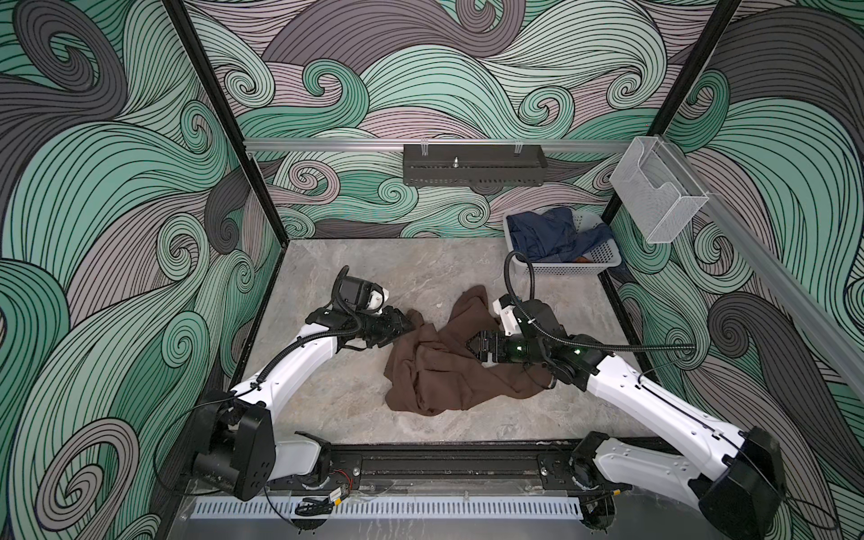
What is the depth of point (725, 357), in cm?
75.1
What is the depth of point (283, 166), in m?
1.055
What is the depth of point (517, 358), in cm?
66.0
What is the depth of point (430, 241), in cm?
126.2
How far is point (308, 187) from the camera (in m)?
1.122
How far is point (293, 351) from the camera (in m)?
0.519
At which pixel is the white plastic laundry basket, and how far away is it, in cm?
(545, 241), 113.8 cm
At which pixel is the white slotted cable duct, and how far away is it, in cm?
(334, 507), 70.6 cm
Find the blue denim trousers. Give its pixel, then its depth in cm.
(551, 235), 114.9 cm
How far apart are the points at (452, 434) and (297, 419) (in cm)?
39.1
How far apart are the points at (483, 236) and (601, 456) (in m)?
0.821
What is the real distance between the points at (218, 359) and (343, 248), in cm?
53.0
